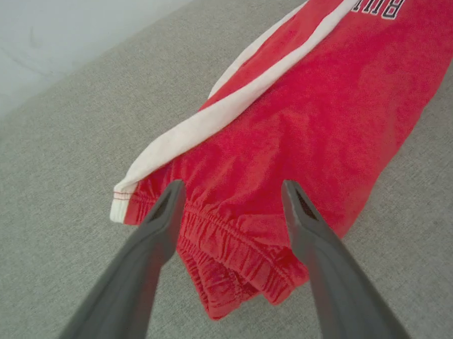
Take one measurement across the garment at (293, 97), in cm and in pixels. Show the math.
Physical span ≈ 16.0 cm
Endpoints: (245, 49), (376, 180)
Span in pixels = √((376 − 245)² + (180 − 49)²) = 185 px
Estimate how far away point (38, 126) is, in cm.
25.6
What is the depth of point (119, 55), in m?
0.289
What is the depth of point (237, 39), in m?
0.262
